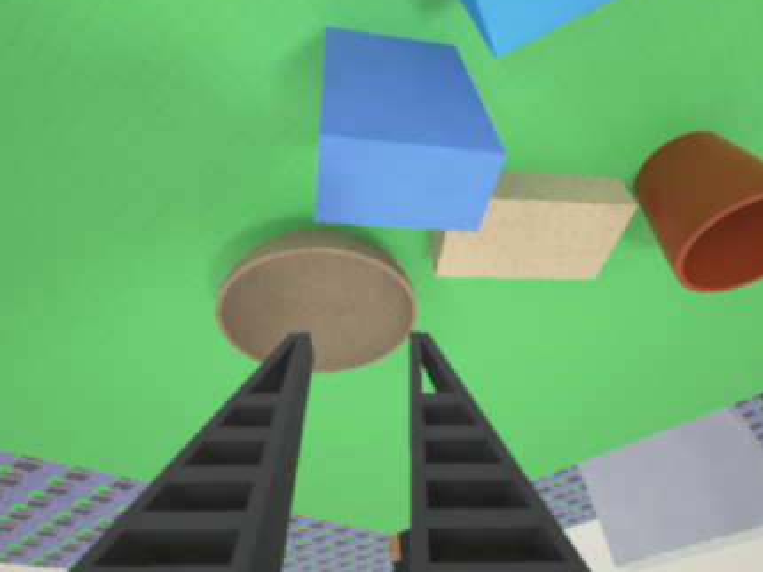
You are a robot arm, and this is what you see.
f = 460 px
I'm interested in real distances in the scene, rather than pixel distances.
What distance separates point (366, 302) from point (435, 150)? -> around 22.5 centimetres
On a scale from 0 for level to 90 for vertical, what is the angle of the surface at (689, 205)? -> around 84°
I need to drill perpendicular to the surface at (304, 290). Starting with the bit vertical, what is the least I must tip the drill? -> around 0°
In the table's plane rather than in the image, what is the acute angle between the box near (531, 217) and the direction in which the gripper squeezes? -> around 8°
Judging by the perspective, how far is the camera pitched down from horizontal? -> around 42°
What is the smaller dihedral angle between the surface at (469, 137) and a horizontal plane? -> around 90°
